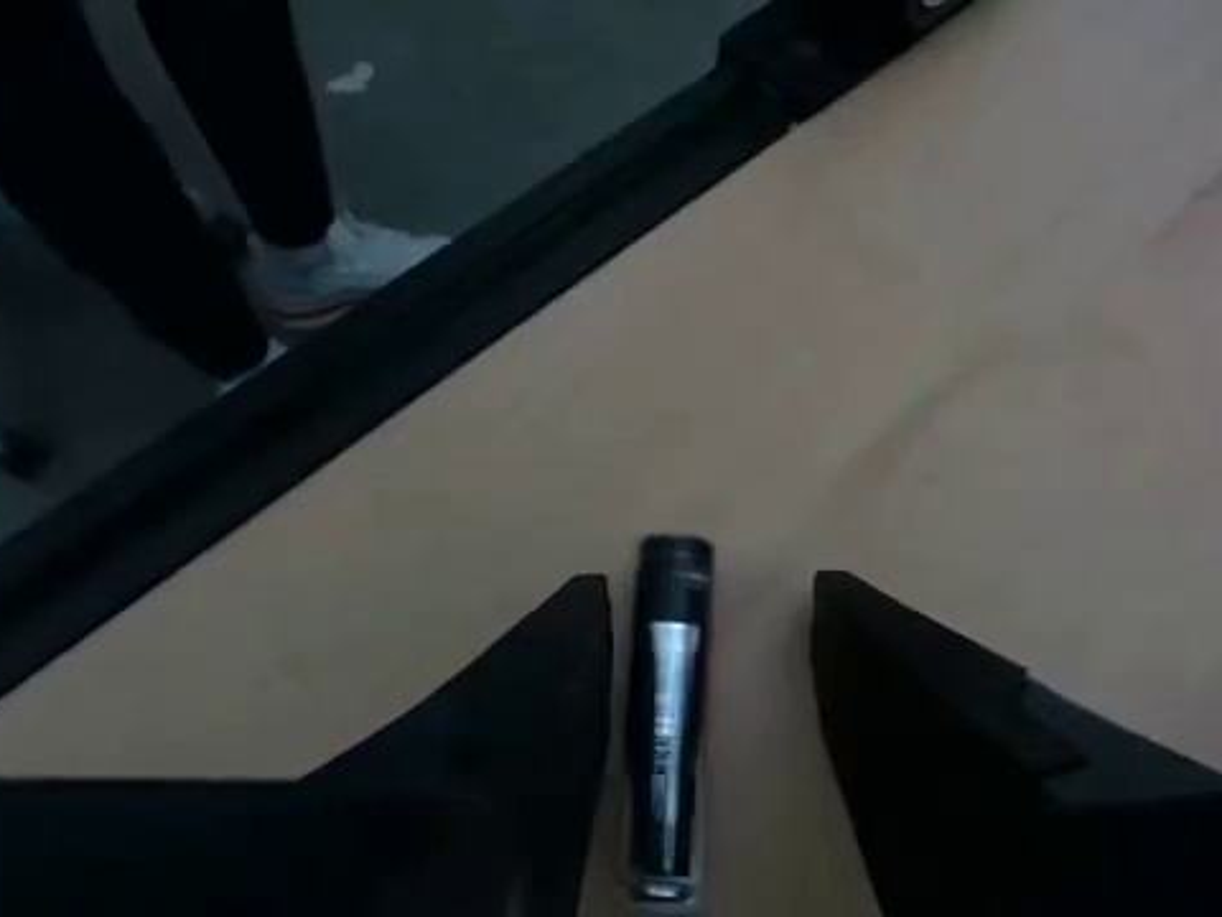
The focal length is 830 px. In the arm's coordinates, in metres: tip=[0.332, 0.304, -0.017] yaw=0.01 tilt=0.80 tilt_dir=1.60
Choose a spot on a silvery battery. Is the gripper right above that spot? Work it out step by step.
Silvery battery: at (668, 701)
Spot straight below the gripper: (700, 604)
Offset right in the picture ~ -0.004 m
Offset up in the picture ~ -0.015 m
Picture right, in the arm's axes = (cos(yaw), sin(yaw)) = (cos(0.01), sin(0.01)) = (1.000, 0.010)
Picture up, in the arm's axes = (-sin(yaw), cos(yaw)) = (-0.010, 1.000)
Move = offset right * picture right + offset up * picture up = -0.004 * (1.000, 0.010) + (-0.015) * (-0.010, 1.000) = (-0.004, -0.015) m
New position = tip + move = (0.332, 0.304) + (-0.004, -0.015) = (0.328, 0.289) m
Distance to move = sqrt((-0.004)**2 + (-0.015)**2) = 0.016 m
Lined up (within 0.02 m)? 0.016 < 0.02, so yes
